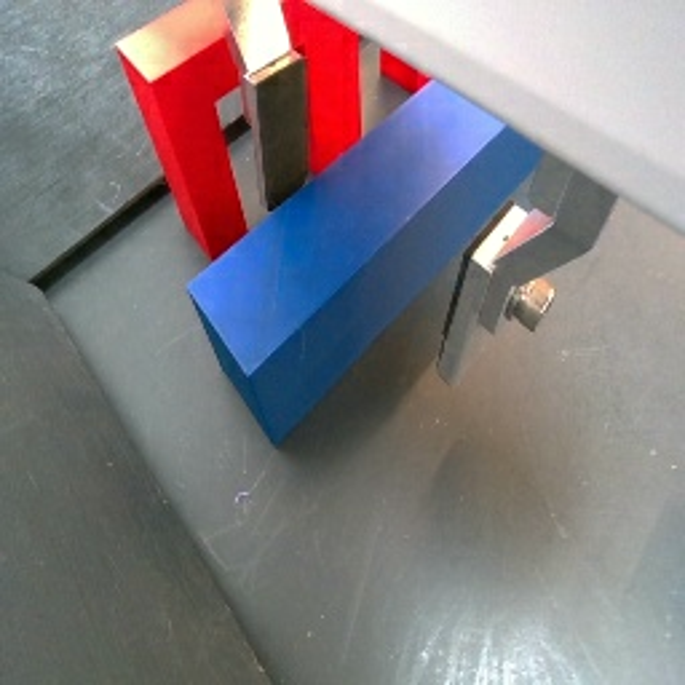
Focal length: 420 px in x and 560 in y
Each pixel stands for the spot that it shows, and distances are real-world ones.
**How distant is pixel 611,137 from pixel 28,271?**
In the real scene, pixel 28,271 and pixel 611,137 are separated by 21.9cm, point to point.

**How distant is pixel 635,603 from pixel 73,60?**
In the real scene, pixel 73,60 and pixel 635,603 are separated by 27.1cm, point to point.

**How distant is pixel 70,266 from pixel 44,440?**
In the real scene, pixel 44,440 and pixel 70,266 are separated by 9.7cm, point to point.

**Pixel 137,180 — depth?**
The camera depth at pixel 137,180 is 20.6cm.

